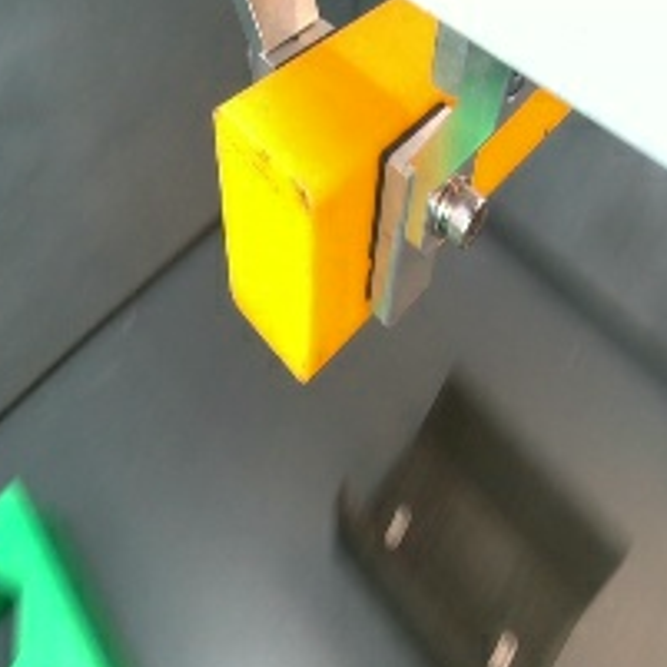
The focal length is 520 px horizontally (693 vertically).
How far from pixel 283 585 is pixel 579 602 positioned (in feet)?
0.55

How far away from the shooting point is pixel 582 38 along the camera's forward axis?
7.0 cm

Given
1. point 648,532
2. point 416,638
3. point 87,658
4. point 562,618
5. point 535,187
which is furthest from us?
point 535,187

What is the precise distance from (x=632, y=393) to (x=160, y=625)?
12.82 inches

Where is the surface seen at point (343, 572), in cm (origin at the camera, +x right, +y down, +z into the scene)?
(0.6, 10.8, 31.2)

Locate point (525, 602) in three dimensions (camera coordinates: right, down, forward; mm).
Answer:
(110, 115, 298)

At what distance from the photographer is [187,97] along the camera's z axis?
39.4 centimetres

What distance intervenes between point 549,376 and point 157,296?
0.29 metres

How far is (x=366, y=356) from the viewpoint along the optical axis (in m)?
0.37

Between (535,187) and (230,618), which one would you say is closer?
(230,618)

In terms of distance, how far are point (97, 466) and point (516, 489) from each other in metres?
0.27

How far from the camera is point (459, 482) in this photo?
1.071 feet

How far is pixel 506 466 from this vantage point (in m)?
0.31

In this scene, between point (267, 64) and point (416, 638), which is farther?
point (416, 638)

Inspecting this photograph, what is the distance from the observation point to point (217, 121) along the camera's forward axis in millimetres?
117

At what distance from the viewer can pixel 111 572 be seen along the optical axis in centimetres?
31.2

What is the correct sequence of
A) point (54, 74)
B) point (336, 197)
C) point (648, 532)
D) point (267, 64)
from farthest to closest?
point (54, 74), point (648, 532), point (267, 64), point (336, 197)

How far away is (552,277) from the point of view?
1.307 feet

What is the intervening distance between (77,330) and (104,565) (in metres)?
0.13

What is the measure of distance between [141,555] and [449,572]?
0.19 meters

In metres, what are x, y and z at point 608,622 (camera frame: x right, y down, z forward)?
(0.157, 0.124, 0.299)

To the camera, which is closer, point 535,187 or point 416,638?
point 416,638

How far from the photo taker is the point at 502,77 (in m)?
0.10
